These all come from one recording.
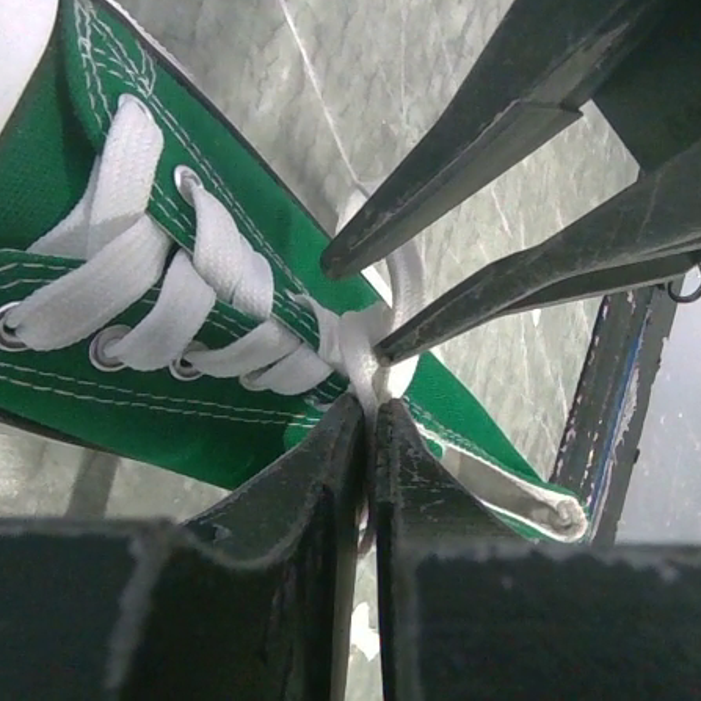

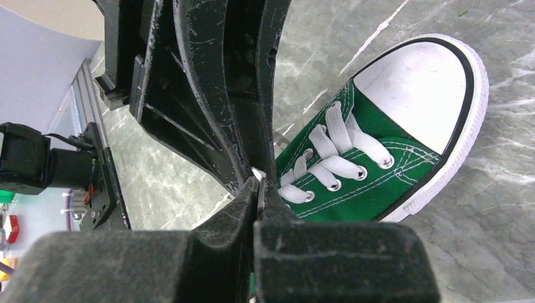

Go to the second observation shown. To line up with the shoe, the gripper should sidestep right.
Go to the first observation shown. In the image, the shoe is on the left.
